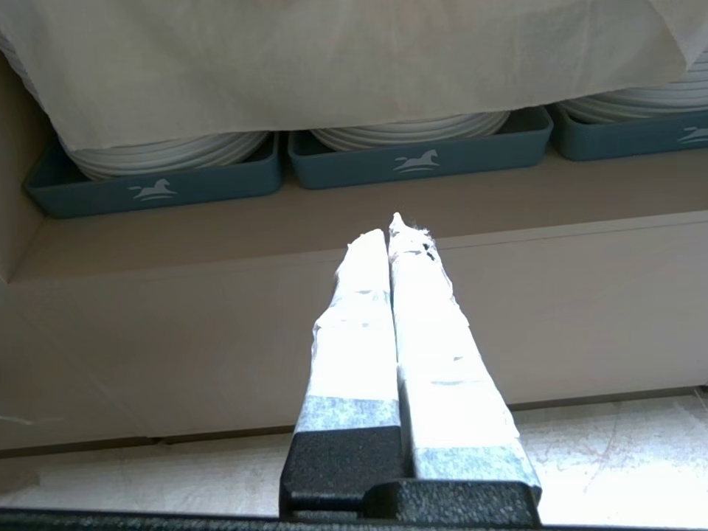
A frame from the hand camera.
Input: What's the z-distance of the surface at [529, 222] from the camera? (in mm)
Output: 424
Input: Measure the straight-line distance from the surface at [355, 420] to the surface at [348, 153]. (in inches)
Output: 15.8
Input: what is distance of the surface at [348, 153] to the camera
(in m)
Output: 0.452
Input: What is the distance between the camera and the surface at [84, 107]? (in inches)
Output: 16.0
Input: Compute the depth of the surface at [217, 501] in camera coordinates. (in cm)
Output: 68.6
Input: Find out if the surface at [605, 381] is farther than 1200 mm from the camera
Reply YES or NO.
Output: NO
